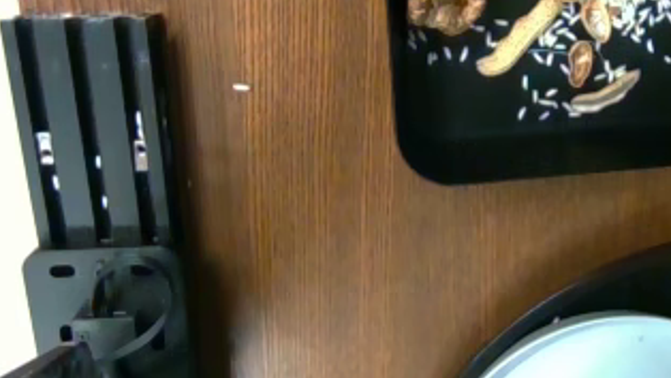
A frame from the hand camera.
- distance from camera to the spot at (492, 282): 14.1 inches
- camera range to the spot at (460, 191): 13.4 inches
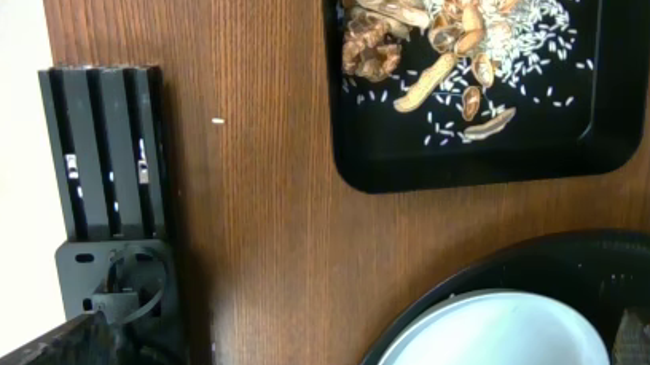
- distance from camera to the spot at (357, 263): 14.2 inches
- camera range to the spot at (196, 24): 12.0 inches
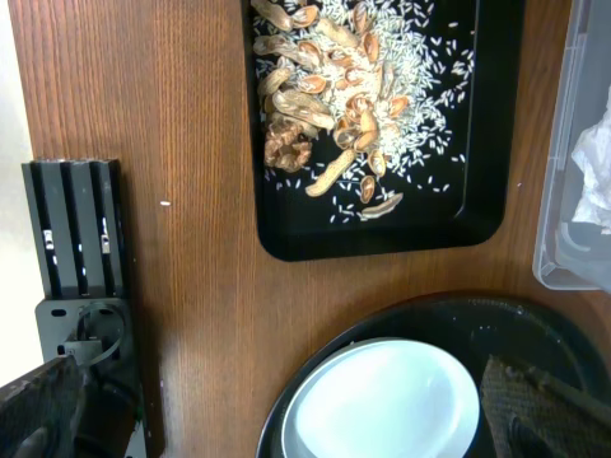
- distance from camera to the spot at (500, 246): 14.6 inches
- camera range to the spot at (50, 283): 11.8 inches
